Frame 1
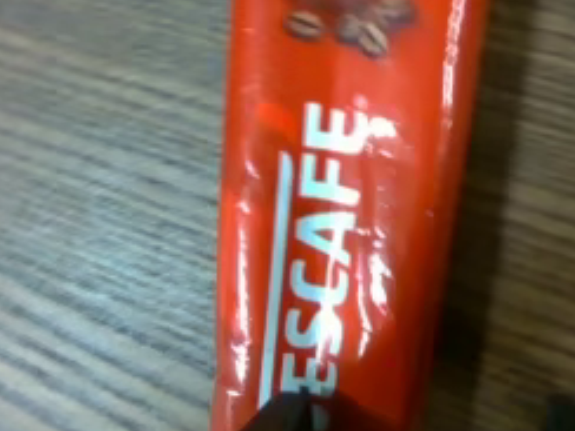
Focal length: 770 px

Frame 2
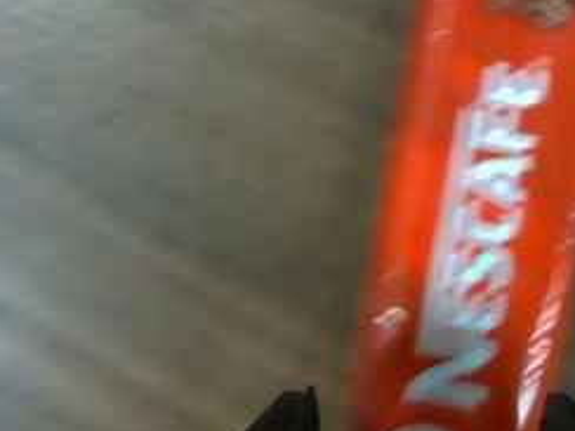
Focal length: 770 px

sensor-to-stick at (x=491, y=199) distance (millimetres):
97
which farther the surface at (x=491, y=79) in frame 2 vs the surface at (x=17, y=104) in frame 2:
surface at (x=17, y=104) in frame 2
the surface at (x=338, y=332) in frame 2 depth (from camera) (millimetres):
118
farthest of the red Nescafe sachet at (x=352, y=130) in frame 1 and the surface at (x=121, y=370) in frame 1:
surface at (x=121, y=370) in frame 1
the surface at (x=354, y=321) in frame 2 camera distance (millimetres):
117
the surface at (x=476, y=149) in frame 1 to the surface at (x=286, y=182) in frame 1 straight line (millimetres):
23
